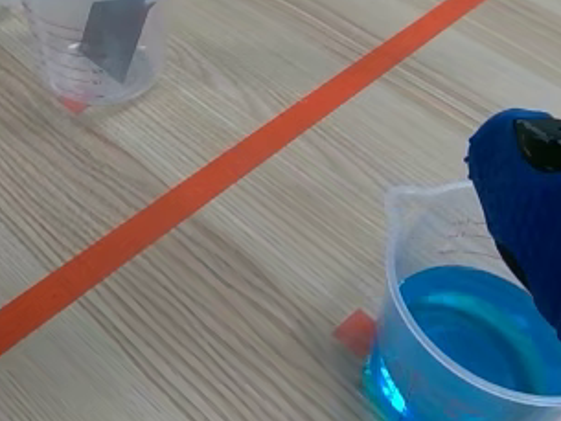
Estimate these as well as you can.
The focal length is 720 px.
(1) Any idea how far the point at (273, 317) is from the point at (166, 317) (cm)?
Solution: 5.0
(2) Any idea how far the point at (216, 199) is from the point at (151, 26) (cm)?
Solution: 10.0
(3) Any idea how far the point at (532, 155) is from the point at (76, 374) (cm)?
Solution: 26.4
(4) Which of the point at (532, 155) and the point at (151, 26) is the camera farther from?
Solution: point at (151, 26)
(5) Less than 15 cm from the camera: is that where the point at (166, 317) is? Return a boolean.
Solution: False
